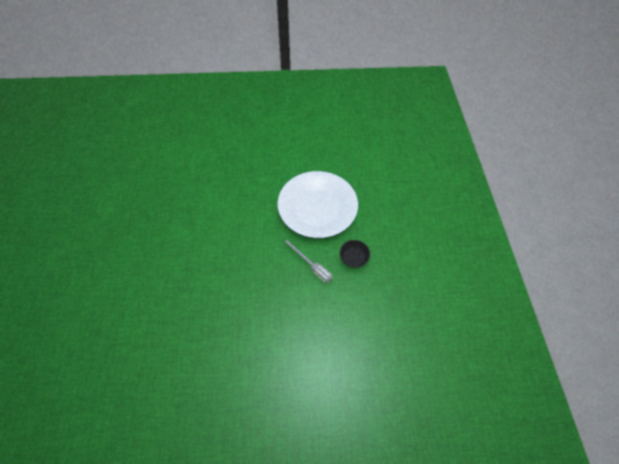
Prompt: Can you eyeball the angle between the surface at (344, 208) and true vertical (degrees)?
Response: 63°.

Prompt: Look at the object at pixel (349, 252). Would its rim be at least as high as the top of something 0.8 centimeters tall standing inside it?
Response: Yes.

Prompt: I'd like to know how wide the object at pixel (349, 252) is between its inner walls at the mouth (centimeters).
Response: 5.0 centimeters.

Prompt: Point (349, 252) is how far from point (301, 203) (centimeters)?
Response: 13.5 centimeters.

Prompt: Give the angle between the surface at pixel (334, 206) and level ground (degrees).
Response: 1°.

